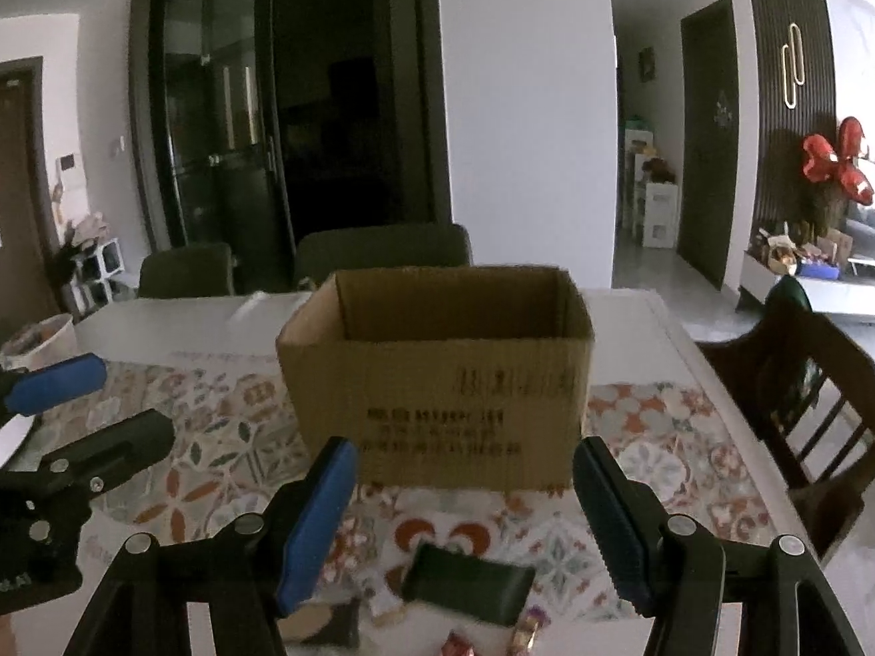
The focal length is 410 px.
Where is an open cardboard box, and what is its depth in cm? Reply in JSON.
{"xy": [439, 379], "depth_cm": 28.1}
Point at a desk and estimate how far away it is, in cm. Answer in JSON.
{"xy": [652, 333], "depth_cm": 56.5}
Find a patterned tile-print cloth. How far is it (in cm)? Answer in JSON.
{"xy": [219, 439], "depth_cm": 40.2}
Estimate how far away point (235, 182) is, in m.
1.577
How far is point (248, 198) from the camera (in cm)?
160.5
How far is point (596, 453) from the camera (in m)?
0.102
